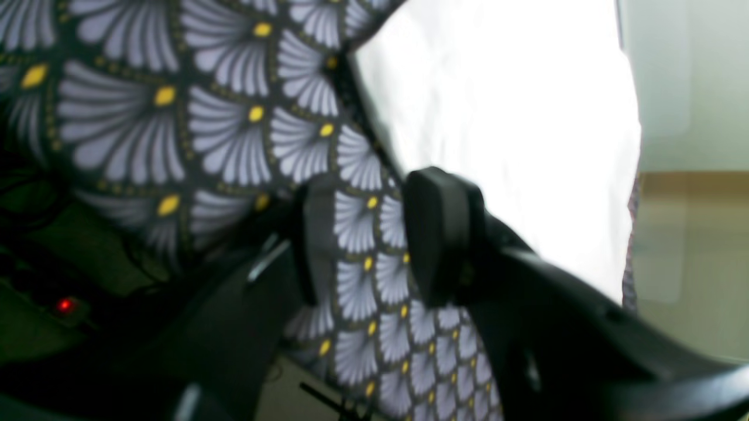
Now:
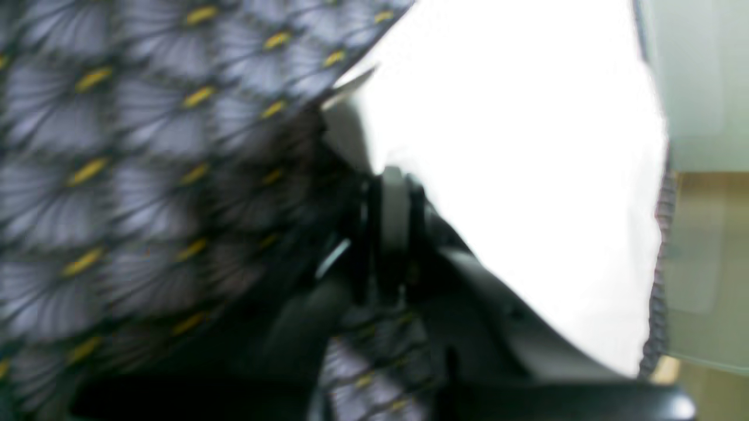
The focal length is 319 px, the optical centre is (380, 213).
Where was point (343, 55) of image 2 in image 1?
out of view
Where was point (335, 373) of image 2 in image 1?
hidden
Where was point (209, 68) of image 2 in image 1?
out of view
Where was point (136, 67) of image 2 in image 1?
out of view
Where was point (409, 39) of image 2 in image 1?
out of view
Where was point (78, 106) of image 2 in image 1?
out of view
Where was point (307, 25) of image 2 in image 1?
out of view
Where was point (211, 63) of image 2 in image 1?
out of view
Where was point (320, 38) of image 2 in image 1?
out of view
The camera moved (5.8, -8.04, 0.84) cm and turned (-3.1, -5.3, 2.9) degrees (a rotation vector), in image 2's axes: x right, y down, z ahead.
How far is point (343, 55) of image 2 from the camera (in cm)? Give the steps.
Same point in image 1: out of view, so can't triangulate
Depth by eye ≈ 14.9 cm
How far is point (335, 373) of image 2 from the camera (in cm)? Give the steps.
Same point in image 1: hidden, so can't triangulate
Depth by eye ≈ 16.0 cm
